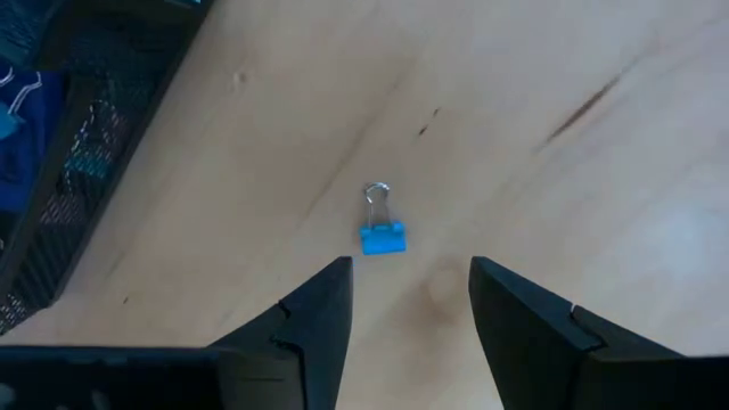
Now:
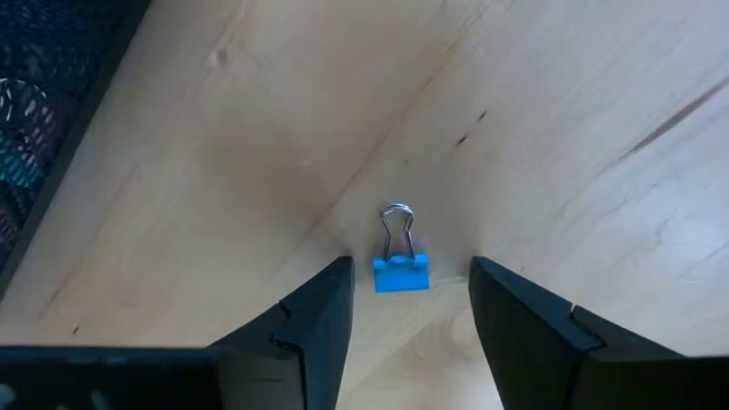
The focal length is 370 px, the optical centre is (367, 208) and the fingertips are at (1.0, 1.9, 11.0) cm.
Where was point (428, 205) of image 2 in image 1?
[401, 182]
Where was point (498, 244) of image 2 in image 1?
[459, 215]
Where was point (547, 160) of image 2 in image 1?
[489, 144]
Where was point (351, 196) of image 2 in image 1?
[341, 179]
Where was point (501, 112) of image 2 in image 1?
[450, 108]
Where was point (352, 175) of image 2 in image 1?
[341, 163]
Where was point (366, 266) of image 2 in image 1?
[354, 235]
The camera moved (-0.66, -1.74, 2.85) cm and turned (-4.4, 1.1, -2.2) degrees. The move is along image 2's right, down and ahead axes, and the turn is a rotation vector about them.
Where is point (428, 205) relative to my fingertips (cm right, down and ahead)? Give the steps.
Match in image 1: (401, 182)
Lens distortion: small
Without the rotation = (401, 182) rotated by (4.4, -1.1, 2.2) degrees = (396, 155)
Shift in y = 155 - 205 = -50 px
Pixels from centre = 155 - 208 = -53 px
Depth = (focal length · move down - pixels from centre · move ahead) / shift = (370 · (-1.74) - (-53) · 2.85) / (-50) = (-643.8 - (-151.05)) / (-50) = -492.75 / (-50) = 9.9 cm
Right of the camera = (x - centre x) · depth / focal length = (428 - 367) · 9.9 / 370 = 1.6 cm
Down from the camera = (y - centre y) · depth / focal length = (205 - 208) · 9.9 / 370 = -0.1 cm
Offset = (right, down, depth) - fingertips = (1.6, -0.1, 9.9) - (1.0, 1.9, 11.0) = (0.6, -2.0, -1.1) cm
Between the fingers? no
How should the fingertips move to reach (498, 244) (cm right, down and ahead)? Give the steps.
Match in image 1: (459, 215)
Lens distortion: small
Without the rotation = (459, 215) rotated by (4.4, -1.1, 2.2) degrees = (452, 190)
Shift in y = 190 - 244 = -54 px
Pixels from centre = 190 - 208 = -18 px
Depth = (focal length · move down - pixels from centre · move ahead) / shift = (370 · (-1.74) - (-18) · 2.85) / (-54) = (-643.8 - (-51.3)) / (-54) = -592.5 / (-54) = 11.0 cm
Right of the camera = (x - centre x) · depth / focal length = (498 - 367) · 11.0 / 370 = 3.9 cm
Down from the camera = (y - centre y) · depth / focal length = (244 - 208) · 11.0 / 370 = 1.1 cm
Offset = (right, down, depth) - fingertips = (3.9, 1.1, 11.0) - (1.0, 1.9, 11.0) = (2.9, -0.8, 0.0) cm
Between the fingers? maybe
